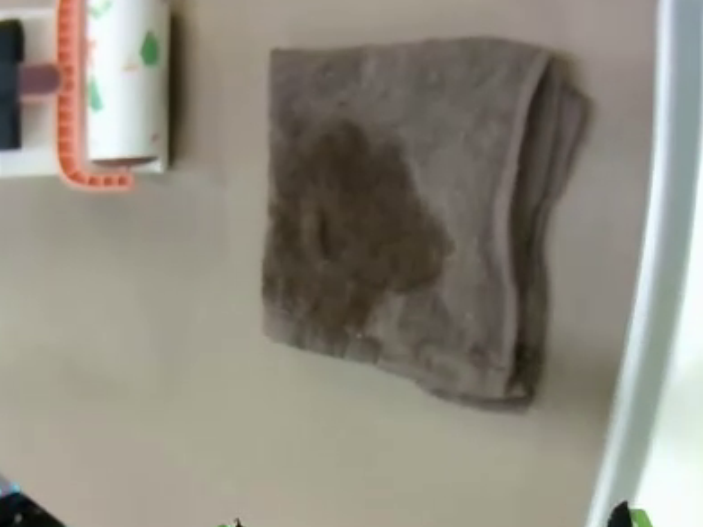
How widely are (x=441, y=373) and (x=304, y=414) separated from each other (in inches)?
4.27

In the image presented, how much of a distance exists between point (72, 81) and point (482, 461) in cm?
30.8

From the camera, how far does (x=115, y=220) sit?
0.44 metres

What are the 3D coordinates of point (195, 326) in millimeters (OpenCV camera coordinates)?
(-99, 39, 405)

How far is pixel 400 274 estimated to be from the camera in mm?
303

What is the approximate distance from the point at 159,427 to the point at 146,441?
0.90 inches

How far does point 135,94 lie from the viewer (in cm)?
34.9

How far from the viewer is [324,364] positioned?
0.35m

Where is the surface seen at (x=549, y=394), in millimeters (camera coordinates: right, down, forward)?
(91, 58, 285)

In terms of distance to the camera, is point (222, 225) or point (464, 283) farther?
point (222, 225)

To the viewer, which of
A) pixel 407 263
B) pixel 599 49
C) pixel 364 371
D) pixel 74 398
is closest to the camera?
pixel 599 49

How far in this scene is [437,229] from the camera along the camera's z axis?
0.938ft

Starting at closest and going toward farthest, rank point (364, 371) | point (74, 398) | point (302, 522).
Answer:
point (364, 371), point (302, 522), point (74, 398)

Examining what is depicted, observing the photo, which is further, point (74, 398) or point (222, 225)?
point (74, 398)

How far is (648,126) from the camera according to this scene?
0.816ft

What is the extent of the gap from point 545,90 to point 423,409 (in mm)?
165

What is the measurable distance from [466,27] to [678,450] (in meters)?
0.21

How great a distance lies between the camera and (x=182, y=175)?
39.5 centimetres

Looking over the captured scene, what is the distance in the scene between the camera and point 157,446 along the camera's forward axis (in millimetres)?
447

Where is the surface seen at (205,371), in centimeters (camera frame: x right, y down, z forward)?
(-9.2, 6.8, 40.5)

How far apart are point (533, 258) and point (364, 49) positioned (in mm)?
122

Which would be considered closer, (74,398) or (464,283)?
(464,283)

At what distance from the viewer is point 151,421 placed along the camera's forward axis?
44.5 cm
